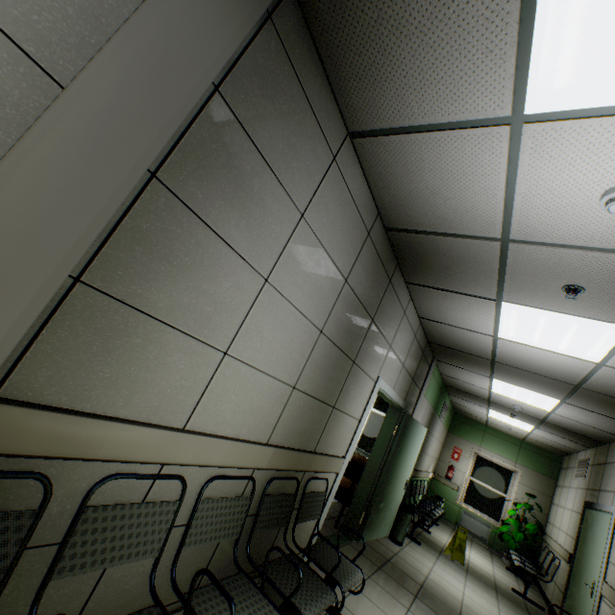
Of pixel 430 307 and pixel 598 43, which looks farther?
pixel 430 307

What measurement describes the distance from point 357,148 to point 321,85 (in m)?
0.50

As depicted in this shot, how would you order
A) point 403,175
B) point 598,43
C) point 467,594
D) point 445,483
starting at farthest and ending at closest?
point 445,483 > point 467,594 > point 403,175 > point 598,43

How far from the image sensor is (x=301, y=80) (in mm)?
1685

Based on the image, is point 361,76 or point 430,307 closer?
point 361,76

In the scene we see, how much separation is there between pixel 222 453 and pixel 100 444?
74cm

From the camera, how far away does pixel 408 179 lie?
7.29 feet

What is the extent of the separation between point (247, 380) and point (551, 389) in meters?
4.94

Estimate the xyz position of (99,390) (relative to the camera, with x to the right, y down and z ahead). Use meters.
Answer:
(-0.84, 0.34, 1.25)

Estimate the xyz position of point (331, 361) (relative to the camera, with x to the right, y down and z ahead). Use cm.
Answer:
(21, 48, 274)

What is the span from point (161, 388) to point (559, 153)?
234 cm

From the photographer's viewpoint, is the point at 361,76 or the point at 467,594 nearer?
the point at 361,76

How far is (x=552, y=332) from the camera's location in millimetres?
3186

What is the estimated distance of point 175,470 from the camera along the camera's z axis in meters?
1.65

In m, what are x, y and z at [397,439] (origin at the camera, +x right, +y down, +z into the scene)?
(1.45, 2.13, 4.96)

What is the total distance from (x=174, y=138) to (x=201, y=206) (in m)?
0.28

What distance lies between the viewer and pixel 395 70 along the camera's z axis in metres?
1.61

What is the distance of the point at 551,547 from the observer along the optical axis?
7.40 m

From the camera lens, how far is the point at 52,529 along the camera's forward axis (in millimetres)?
1232

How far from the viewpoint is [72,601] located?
137 centimetres

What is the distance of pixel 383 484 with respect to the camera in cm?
488

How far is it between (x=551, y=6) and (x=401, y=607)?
16.6 ft

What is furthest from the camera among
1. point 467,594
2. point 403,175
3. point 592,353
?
point 467,594
